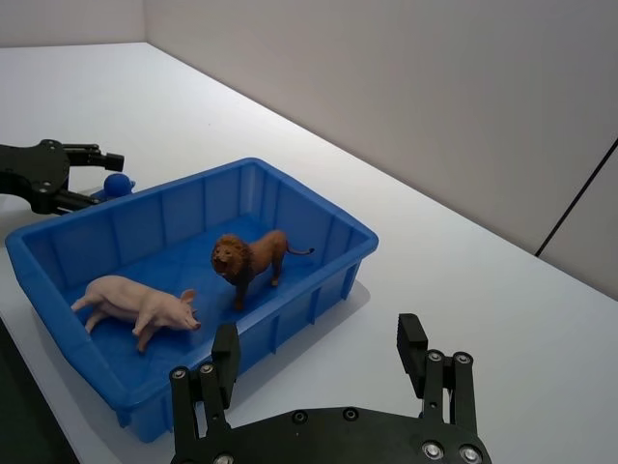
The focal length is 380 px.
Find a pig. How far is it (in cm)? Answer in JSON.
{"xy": [123, 299], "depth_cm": 28.9}
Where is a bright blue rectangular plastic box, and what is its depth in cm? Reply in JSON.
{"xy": [153, 236], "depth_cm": 36.4}
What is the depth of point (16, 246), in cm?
26.5
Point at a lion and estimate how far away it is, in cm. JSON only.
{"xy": [237, 260], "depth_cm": 30.0}
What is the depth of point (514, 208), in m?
0.492
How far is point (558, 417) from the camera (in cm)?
31.1
